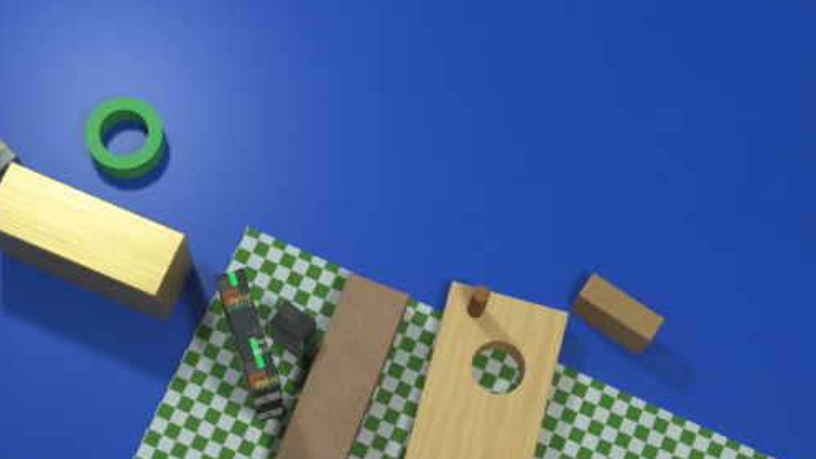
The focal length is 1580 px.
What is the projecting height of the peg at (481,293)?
41 millimetres.

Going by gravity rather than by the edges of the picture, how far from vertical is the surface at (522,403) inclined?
90 deg.

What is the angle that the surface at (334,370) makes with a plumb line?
90 deg.

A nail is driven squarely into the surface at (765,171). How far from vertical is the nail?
0 deg.

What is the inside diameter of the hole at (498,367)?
34 millimetres.

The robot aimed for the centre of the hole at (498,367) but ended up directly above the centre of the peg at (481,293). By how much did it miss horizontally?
39 millimetres.

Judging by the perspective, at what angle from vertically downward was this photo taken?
17 deg.

